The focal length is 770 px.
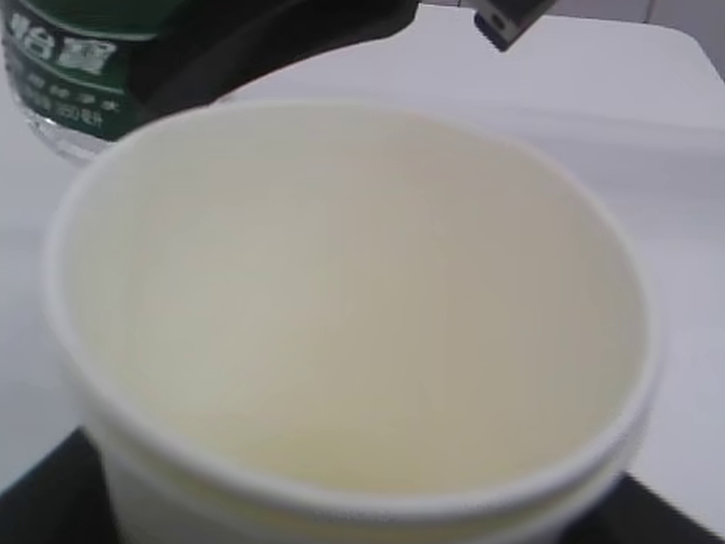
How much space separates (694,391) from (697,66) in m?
0.335

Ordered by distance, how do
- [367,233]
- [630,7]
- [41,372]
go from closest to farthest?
[367,233]
[41,372]
[630,7]

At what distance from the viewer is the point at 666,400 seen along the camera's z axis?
0.267 metres

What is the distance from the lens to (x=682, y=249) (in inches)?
13.67

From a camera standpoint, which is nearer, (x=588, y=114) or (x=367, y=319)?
(x=367, y=319)

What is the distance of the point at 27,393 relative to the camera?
24.4cm

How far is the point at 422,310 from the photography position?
0.407ft

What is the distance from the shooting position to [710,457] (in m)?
0.248

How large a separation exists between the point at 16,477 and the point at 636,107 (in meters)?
0.397

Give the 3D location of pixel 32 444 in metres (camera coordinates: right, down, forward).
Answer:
(-0.099, 0.052, 0.227)

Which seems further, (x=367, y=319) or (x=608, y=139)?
(x=608, y=139)

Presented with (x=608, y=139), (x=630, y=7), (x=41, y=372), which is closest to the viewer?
(x=41, y=372)

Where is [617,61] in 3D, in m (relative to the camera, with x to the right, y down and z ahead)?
(0.171, -0.141, 0.531)

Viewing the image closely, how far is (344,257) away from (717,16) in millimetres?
2193

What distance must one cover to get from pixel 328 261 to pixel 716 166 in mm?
349

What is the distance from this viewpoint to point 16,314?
27.5 centimetres

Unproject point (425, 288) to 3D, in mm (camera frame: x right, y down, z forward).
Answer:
(10, 3, 122)

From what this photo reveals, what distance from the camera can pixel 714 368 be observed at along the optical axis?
0.932 ft

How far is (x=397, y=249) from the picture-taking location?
121 mm

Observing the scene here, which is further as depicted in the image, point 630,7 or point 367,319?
point 630,7

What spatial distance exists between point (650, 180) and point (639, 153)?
1.15 inches

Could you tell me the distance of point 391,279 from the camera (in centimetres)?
12.4

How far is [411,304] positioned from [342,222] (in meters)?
0.018
